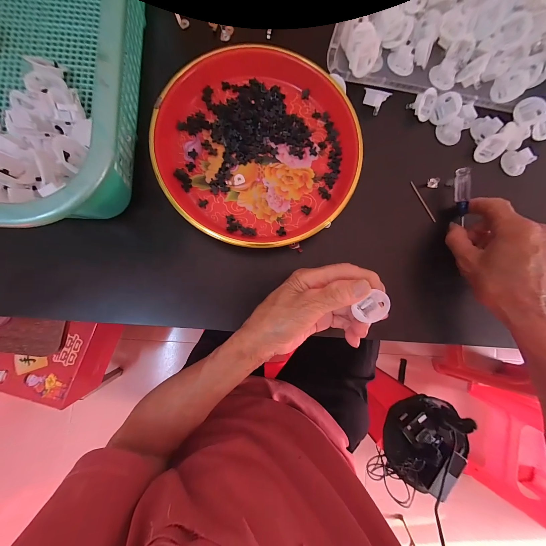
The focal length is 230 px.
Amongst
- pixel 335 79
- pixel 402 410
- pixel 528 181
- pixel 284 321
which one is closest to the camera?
pixel 284 321

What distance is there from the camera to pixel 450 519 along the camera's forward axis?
0.987 m

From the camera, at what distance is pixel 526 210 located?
0.423 metres

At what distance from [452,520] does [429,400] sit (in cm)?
80.7

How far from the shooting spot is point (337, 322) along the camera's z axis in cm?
23.8

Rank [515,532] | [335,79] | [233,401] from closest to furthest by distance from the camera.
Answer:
[335,79], [233,401], [515,532]

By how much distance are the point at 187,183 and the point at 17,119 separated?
0.495 ft

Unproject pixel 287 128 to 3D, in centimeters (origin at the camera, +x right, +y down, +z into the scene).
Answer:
(1.7, -16.8, 26.9)

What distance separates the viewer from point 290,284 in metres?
0.217

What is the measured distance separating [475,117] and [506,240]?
0.183 metres

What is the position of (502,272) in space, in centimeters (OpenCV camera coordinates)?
(21.3, -0.1, 21.5)

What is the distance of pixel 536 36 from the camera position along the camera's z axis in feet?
0.879

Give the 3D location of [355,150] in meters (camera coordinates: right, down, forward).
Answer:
(0.091, -0.135, 0.255)

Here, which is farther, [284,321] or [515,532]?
[515,532]

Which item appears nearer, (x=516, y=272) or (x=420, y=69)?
(x=516, y=272)

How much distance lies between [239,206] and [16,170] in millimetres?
180

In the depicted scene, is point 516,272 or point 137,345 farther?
point 137,345

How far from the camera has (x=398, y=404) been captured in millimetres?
687

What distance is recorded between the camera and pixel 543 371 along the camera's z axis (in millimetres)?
207

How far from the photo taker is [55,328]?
43.7cm

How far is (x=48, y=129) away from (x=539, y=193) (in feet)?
2.306

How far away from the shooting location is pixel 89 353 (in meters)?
0.617
